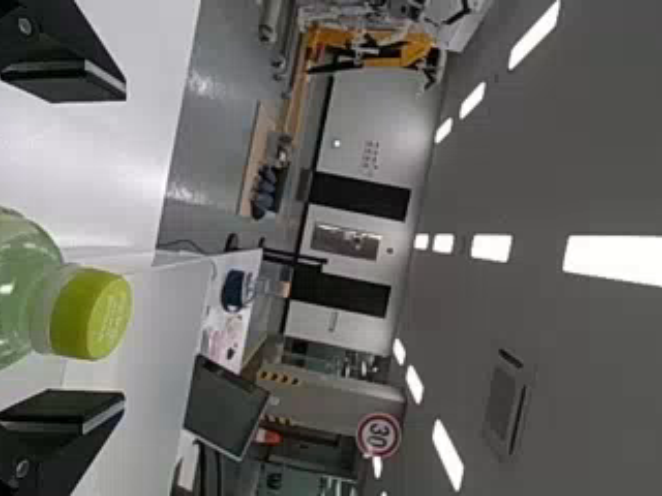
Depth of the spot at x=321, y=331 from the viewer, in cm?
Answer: 798.6 cm.
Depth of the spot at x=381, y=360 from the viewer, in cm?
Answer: 839.7 cm.
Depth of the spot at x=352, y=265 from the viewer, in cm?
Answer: 799.8 cm.
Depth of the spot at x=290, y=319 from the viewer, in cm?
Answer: 789.5 cm.
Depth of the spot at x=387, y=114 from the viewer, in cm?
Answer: 798.9 cm.
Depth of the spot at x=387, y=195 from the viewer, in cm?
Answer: 804.1 cm.
